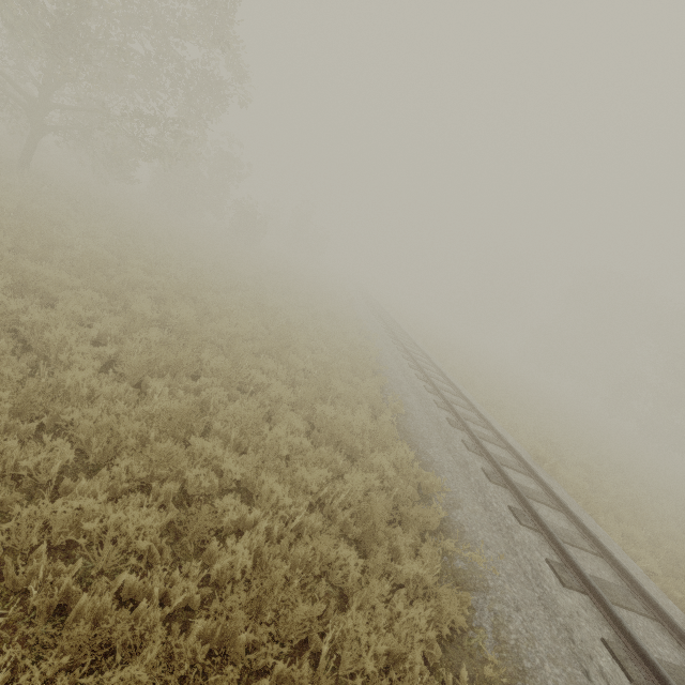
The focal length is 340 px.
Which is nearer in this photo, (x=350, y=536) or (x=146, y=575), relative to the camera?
(x=146, y=575)

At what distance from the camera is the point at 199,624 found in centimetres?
301

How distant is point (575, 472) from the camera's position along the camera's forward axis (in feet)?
41.4

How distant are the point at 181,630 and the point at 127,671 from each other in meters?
0.64

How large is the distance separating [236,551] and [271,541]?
0.54 m

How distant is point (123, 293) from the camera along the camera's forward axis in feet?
29.4

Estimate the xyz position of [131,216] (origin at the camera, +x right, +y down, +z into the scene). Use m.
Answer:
(-10.65, -6.33, 17.25)

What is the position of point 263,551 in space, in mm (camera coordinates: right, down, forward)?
(-907, 2412, 3947)

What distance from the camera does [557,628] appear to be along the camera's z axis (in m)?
4.68

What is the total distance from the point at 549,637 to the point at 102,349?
315 inches

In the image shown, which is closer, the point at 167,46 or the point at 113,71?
the point at 167,46

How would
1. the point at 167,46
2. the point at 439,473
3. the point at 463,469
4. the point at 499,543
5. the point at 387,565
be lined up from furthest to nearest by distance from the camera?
the point at 167,46
the point at 463,469
the point at 439,473
the point at 499,543
the point at 387,565

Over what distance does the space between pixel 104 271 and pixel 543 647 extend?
12193mm

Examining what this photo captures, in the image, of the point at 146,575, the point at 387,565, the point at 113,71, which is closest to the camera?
the point at 146,575

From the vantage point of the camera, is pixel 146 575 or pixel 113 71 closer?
pixel 146 575

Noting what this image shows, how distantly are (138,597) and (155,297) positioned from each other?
27.5 feet

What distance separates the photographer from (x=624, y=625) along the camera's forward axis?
4.82m

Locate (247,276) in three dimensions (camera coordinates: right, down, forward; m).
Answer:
(-5.03, -3.49, 18.17)

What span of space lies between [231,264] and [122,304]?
992 centimetres

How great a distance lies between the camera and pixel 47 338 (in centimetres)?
557

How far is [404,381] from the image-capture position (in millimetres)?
12789

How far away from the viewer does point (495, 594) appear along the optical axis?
4789mm
